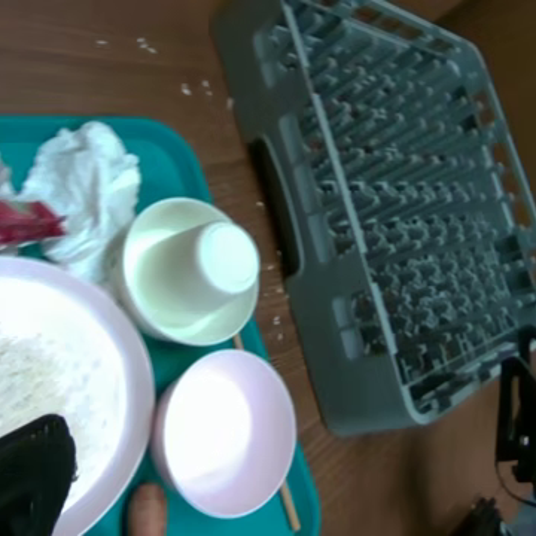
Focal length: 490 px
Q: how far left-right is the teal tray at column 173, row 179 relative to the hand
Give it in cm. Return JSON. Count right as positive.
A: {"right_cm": -12.1}
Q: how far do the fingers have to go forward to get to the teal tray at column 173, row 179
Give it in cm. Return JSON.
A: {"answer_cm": 36.3}
